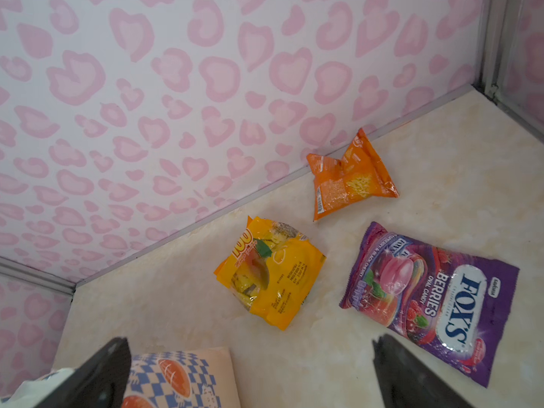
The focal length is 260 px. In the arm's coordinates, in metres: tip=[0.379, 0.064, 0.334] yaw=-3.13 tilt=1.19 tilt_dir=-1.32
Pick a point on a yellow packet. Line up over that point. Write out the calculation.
Yellow packet: pixel (272, 277)
Going straight down, the gripper lands at: (383, 395)
Gap right in the image ≈ -0.105 m
Gap up in the image ≈ 0.141 m
Image right, in the arm's axes = (cos(yaw), sin(yaw)) = (cos(-3.13), sin(-3.13)) = (-1.000, -0.012)
Image up, in the arm's axes = (-sin(yaw), cos(yaw)) = (0.012, -1.000)
Move = gap right × image right + gap up × image up = -0.105 × (-1.000, -0.012) + 0.141 × (0.012, -1.000) = (0.107, -0.140) m
Target = tip + move = (0.379, 0.064) + (0.107, -0.140) = (0.486, -0.076) m
Length of the move = √(0.107² + (-0.140)²) = 0.176 m
Already lined up (within 0.02 m)? 0.176 ≥ 0.02, so no
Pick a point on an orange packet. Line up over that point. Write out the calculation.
Orange packet: pixel (349, 178)
Going straight down, the gripper lands at: (383, 395)
Gap right in the image ≈ 0.040 m (measured parallel to the ground, though from here the point appears left of the landing spot)
Gap up in the image ≈ 0.278 m
Image right, in the arm's axes = (cos(yaw), sin(yaw)) = (cos(-3.13), sin(-3.13)) = (-1.000, -0.012)
Image up, in the arm's axes = (-sin(yaw), cos(yaw)) = (0.012, -1.000)
Move = gap right × image right + gap up × image up = 0.040 × (-1.000, -0.012) + 0.278 × (0.012, -1.000) = (-0.037, -0.278) m
Target = tip + move = (0.379, 0.064) + (-0.037, -0.278) = (0.342, -0.214) m
Length of the move = √((-0.037)² + (-0.278)²) = 0.280 m
Already lined up (within 0.02 m)? 0.280 ≥ 0.02, so no
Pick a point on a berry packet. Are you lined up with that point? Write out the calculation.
Berry packet: pixel (440, 296)
Going straight down, the gripper lands at: (383, 395)
Gap right in the image ≈ 0.097 m
Gap up in the image ≈ 0.090 m
Image right, in the arm's axes = (cos(yaw), sin(yaw)) = (cos(-3.13), sin(-3.13)) = (-1.000, -0.012)
Image up, in the arm's axes = (-sin(yaw), cos(yaw)) = (0.012, -1.000)
Move = gap right × image right + gap up × image up = 0.097 × (-1.000, -0.012) + 0.090 × (0.012, -1.000) = (-0.096, -0.091) m
Target = tip + move = (0.379, 0.064) + (-0.096, -0.091) = (0.283, -0.027) m
Length of the move = √((-0.096)² + (-0.091)²) = 0.132 m
Lined up (within 0.02 m)? 0.132 ≥ 0.02, so no
